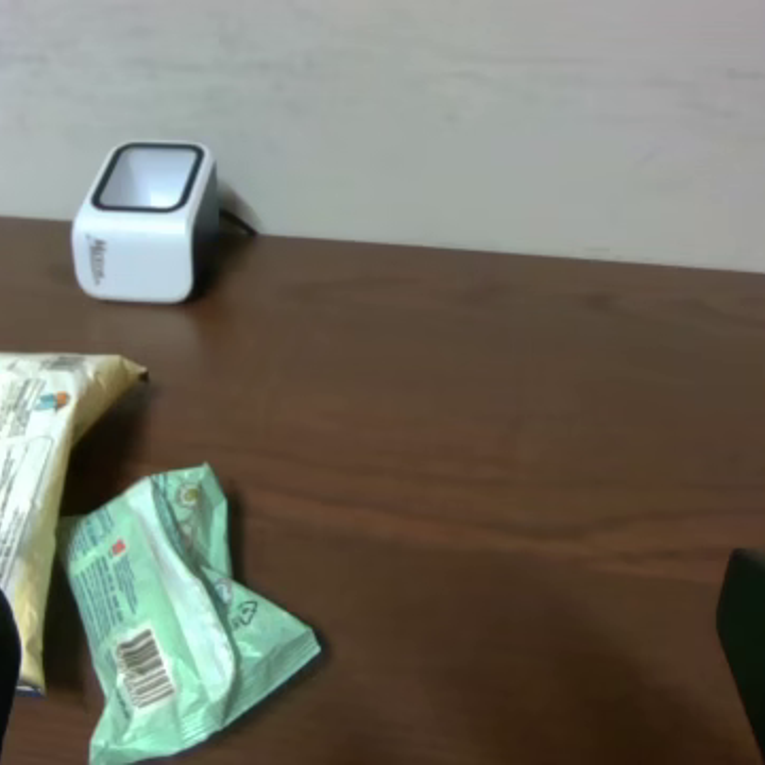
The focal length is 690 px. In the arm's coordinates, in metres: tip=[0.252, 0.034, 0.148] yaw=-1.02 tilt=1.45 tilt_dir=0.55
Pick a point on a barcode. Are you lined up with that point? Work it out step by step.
Barcode: at (145, 672)
Spot straight below the gripper: below the picture
Offset right in the picture ≈ -0.064 m
Offset up in the picture ≈ 0.078 m
Picture right, in the arm's axes = (cos(yaw), sin(yaw)) = (cos(-1.02), sin(-1.02)) = (0.523, -0.852)
Picture up, in the arm's axes = (-sin(yaw), cos(yaw)) = (0.852, 0.523)
Move = offset right × picture right + offset up × picture up = -0.064 × (0.523, -0.852) + 0.078 × (0.852, 0.523) = (0.033, 0.095) m
Target = tip + move = (0.252, 0.034) + (0.033, 0.095) = (0.285, 0.129) m
Length of the move = √(0.033² + 0.095²) = 0.101 m
Lined up (within 0.02 m)? 0.101 ≥ 0.02, so no
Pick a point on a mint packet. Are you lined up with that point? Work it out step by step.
Mint packet: at (196, 647)
Spot straight below the gripper: below the picture
Offset right in the picture ≈ -0.048 m
Offset up in the picture ≈ 0.086 m
Picture right, in the arm's axes = (cos(yaw), sin(yaw)) = (cos(-1.02), sin(-1.02)) = (0.523, -0.852)
Picture up, in the arm's axes = (-sin(yaw), cos(yaw)) = (0.852, 0.523)
Move = offset right × picture right + offset up × picture up = -0.048 × (0.523, -0.852) + 0.086 × (0.852, 0.523) = (0.048, 0.086) m
Target = tip + move = (0.252, 0.034) + (0.048, 0.086) = (0.300, 0.120) m
Length of the move = √(0.048² + 0.086²) = 0.098 m
Lined up (within 0.02 m)? 0.098 ≥ 0.02, so no
